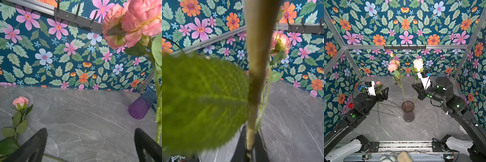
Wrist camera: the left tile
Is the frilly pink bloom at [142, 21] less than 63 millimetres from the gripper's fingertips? no
